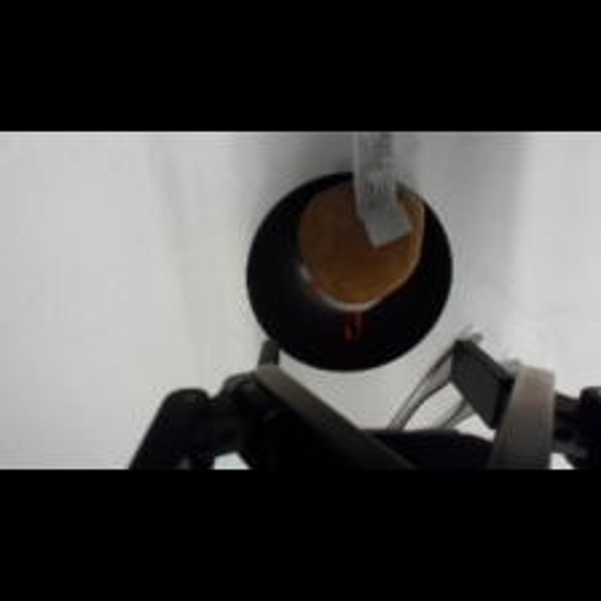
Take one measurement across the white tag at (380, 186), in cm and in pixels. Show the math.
True span ≈ 2.6 cm
Edges: (356, 192), (395, 184)
Span in the image = √((395 - 356)² + (192 - 184)²) = 40 px
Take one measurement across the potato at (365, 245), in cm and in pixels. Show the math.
True span ≈ 9.5 cm
Edges: (298, 239), (420, 250)
Span in the image = √((420 - 298)² + (250 - 239)²) = 122 px
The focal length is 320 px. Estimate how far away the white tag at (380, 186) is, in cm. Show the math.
Distance from the camera = focal length · true span / span in the image = 320 · 2.6 / 40 = 20.8 cm
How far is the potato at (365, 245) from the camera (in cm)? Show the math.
Distance from the camera = focal length · true span / span in the image = 320 · 9.5 / 122 = 24.9 cm
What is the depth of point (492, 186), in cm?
30.2
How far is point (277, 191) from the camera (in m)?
0.312
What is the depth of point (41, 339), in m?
0.365
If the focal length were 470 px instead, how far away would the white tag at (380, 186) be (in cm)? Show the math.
Distance from the camera = focal length · true span / span in the image = 470 · 2.6 / 40 = 30.6 cm
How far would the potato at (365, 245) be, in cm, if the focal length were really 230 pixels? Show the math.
Distance from the camera = focal length · true span / span in the image = 230 · 9.5 / 122 = 17.9 cm
